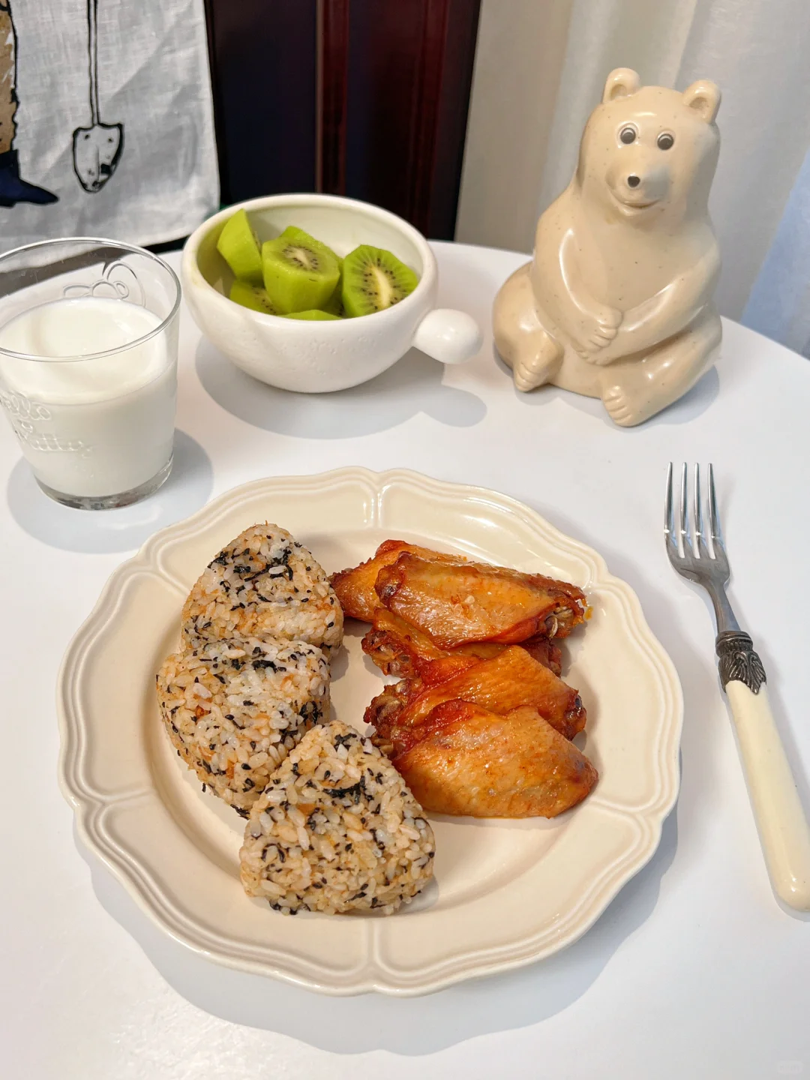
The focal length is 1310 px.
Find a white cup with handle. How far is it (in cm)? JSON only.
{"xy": [322, 339], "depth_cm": 63.7}
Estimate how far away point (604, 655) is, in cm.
56.1
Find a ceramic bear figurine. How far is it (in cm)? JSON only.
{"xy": [625, 259], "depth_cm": 63.9}
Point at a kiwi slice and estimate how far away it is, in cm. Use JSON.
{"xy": [298, 271], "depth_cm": 66.0}
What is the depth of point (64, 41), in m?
0.79
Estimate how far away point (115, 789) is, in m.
0.50
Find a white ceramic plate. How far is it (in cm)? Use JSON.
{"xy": [473, 858], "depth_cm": 50.3}
